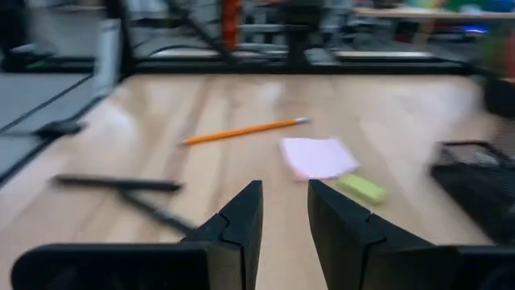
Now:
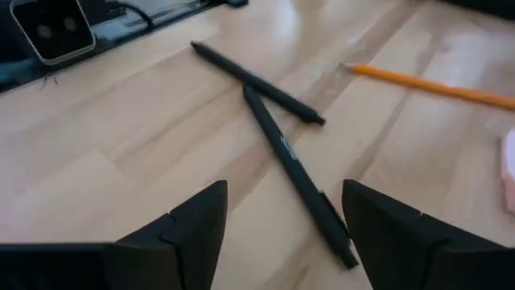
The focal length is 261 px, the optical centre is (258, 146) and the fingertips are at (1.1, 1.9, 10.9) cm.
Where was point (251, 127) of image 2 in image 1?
[136, 214]
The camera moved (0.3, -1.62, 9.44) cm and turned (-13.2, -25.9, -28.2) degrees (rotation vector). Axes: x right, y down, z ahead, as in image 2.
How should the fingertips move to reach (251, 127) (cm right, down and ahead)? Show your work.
Same point in image 1: (136, 214)
Lens distortion: small
With the camera's turn undone = (136, 214) rotated by (13.2, 25.9, 28.2) degrees = (257, 119)
Shift in y = 119 - 127 = -8 px, too small to triangulate
Estimated depth ≈ 18.2 cm
Right of the camera = (x - centre x) × depth / focal length = (251 - 258) × 18.2 / 261 = -0.5 cm
Down from the camera = (y - centre y) × depth / focal length = (127 - 146) × 18.2 / 261 = -1.3 cm
From the fingertips = (right, down, depth) - fingertips = (-0.5, -1.3, 18.2) - (1.1, 1.9, 10.9) = (-1.6, -3.2, 7.3) cm
Between the fingers? no
